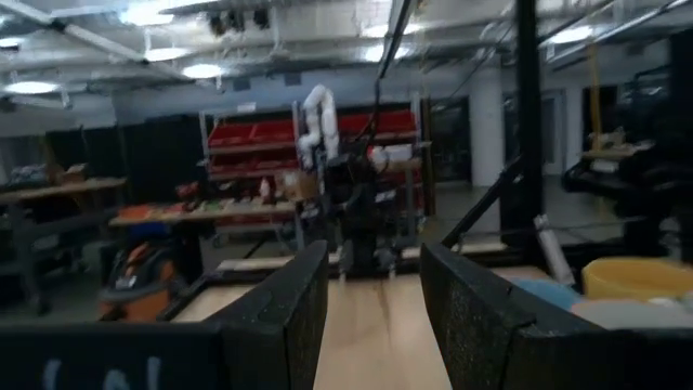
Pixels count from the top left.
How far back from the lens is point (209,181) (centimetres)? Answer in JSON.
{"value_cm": 396.8}
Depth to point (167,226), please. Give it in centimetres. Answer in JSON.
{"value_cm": 322.9}
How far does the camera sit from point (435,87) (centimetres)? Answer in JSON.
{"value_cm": 489.7}
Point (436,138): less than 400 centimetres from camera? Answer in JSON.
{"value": false}
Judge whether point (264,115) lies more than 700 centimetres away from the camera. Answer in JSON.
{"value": false}
